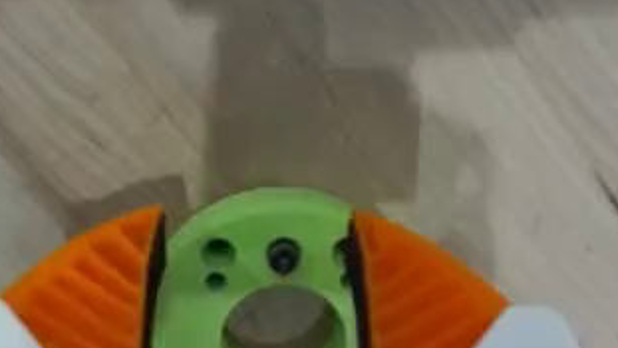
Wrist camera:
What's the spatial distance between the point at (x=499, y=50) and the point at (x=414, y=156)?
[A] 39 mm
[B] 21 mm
A
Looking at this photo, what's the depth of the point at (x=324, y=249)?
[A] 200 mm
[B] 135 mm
A
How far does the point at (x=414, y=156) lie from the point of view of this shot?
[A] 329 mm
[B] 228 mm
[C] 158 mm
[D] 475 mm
B
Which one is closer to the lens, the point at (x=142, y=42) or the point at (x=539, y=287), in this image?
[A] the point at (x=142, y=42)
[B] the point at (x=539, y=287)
A
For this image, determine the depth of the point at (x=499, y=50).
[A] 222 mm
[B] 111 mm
A
